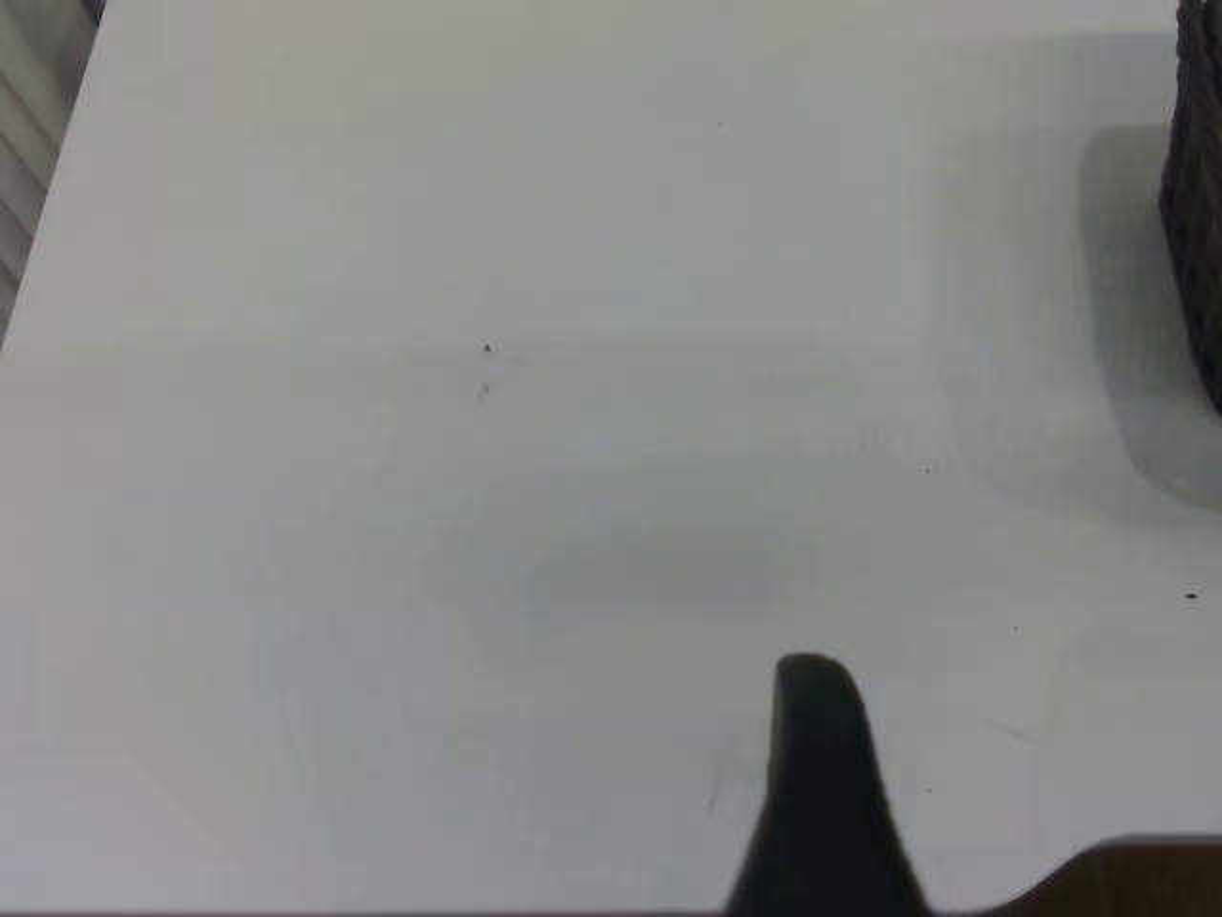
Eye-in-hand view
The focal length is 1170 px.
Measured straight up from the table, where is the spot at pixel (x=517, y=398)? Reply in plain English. It's 0.000 m up.
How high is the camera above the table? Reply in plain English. The camera is at 0.430 m.
